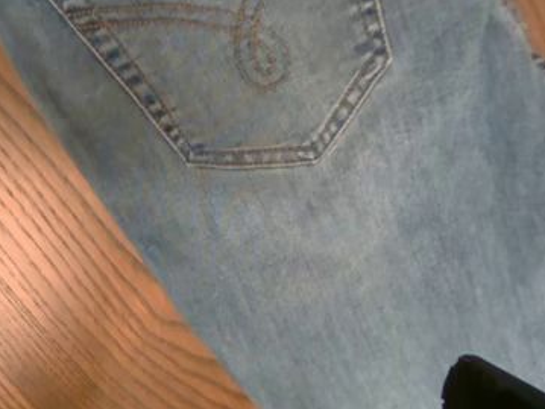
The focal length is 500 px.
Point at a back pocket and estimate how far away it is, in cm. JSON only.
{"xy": [223, 12], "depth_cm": 23.6}
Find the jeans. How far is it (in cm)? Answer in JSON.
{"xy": [362, 174], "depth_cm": 26.2}
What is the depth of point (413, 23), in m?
0.239
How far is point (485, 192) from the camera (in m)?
0.268
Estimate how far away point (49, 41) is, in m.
0.238
